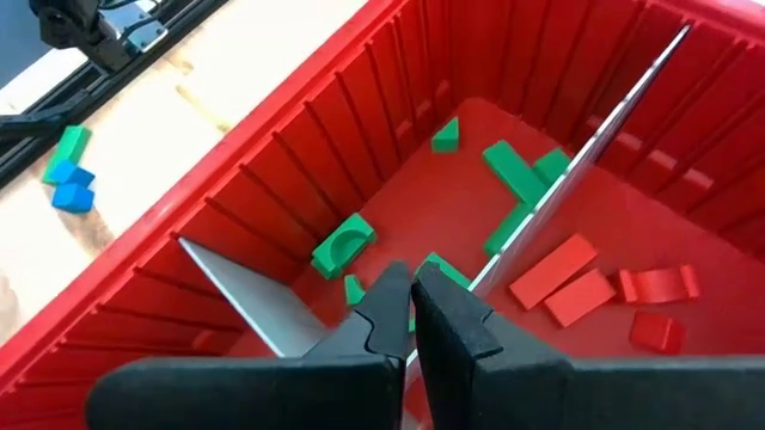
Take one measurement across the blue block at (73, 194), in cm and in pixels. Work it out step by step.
True span ≈ 3.7 cm
Opposite edges: (68, 212), (77, 184)
Apparent span = √((77 − 68)² + (212 − 184)²) = 29 px
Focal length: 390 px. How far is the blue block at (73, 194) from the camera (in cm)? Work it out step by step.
Distance from the camera = focal length × true span ÷ apparent span = 390 × 3.7 ÷ 29 = 49.8 cm
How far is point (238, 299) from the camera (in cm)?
25.2
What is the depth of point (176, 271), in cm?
28.4
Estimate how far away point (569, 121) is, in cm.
39.6
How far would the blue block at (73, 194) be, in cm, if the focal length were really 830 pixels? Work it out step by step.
Distance from the camera = focal length × true span ÷ apparent span = 830 × 3.7 ÷ 29 = 105.9 cm
